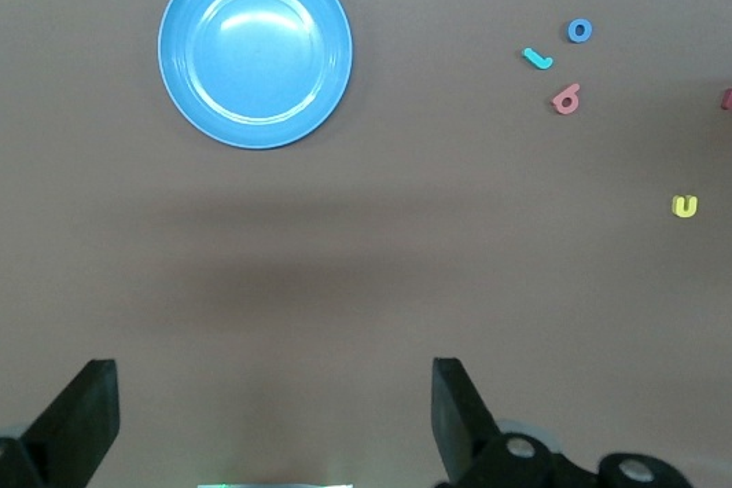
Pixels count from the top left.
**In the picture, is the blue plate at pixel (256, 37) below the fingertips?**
no

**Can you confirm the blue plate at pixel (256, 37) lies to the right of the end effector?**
no

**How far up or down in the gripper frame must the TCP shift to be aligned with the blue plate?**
164 millimeters up

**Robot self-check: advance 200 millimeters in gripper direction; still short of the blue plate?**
yes

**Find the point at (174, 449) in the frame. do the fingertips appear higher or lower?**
higher

